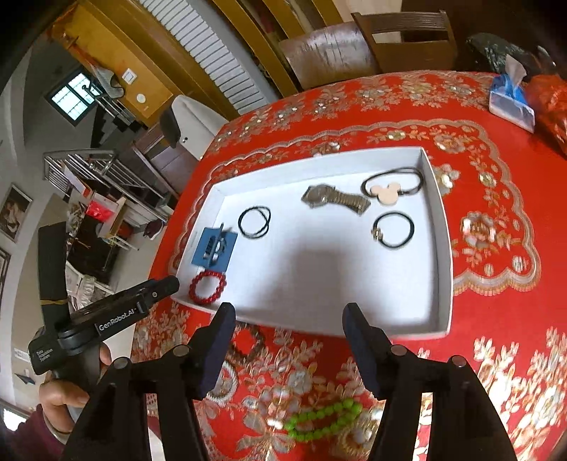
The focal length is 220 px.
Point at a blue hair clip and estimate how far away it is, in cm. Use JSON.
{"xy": [214, 246], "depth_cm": 28.8}
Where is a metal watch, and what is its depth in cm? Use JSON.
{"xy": [335, 198], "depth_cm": 24.9}
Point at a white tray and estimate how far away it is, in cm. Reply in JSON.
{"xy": [439, 227], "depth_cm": 17.3}
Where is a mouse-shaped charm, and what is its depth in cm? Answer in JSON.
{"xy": [388, 188], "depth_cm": 23.3}
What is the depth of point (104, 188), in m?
1.895
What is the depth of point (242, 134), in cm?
49.4
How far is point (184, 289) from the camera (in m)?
0.302
